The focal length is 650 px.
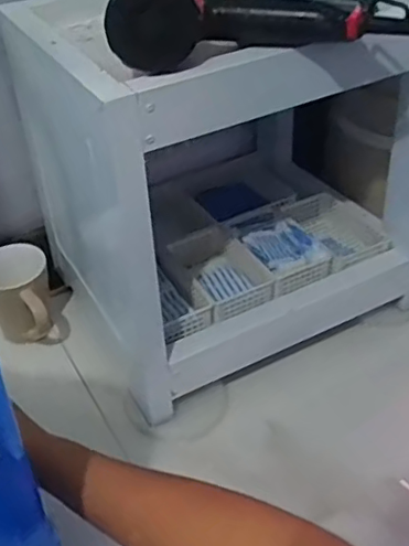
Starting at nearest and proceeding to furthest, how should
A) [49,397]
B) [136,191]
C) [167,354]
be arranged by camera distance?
[136,191], [167,354], [49,397]

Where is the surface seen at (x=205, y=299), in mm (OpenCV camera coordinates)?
(0, 27, 701)

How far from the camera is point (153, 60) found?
18.79 inches

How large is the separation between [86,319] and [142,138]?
32.2 cm

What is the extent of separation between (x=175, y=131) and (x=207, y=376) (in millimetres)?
272

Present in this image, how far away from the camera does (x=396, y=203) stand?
74.2 cm

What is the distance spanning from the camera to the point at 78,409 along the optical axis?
27.75 inches

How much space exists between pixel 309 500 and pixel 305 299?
19.2 cm

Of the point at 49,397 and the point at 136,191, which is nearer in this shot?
the point at 136,191

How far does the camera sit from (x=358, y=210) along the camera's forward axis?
82.4cm

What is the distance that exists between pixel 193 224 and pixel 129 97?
0.39m

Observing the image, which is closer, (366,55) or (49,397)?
(366,55)

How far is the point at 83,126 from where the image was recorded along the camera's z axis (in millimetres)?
519

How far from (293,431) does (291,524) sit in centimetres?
28.0

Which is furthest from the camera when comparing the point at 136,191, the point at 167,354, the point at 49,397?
the point at 49,397

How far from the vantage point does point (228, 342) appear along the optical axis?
658 millimetres

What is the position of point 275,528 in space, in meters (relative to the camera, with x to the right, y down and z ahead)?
(0.039, 0.146, 0.393)

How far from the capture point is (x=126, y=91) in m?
0.47

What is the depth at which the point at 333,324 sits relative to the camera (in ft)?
2.42

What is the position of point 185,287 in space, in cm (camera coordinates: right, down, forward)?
(-2.2, 1.5, 72.6)

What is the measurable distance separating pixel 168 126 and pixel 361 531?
0.40m

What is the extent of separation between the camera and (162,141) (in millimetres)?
494
